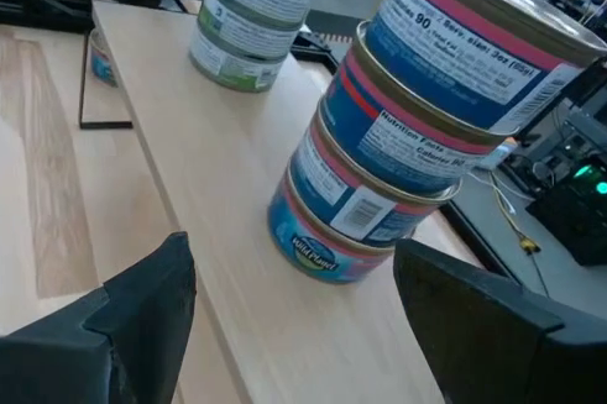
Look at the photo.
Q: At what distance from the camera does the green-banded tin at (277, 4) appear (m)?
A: 0.296 m
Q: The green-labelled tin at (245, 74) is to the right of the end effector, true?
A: no
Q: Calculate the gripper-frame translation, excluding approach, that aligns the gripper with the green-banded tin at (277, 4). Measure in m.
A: left by 0.000 m / up by 0.077 m
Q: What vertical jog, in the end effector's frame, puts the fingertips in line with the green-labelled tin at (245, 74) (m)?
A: up by 0.024 m
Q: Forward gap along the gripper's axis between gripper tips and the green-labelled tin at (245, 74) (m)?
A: 0.252 m
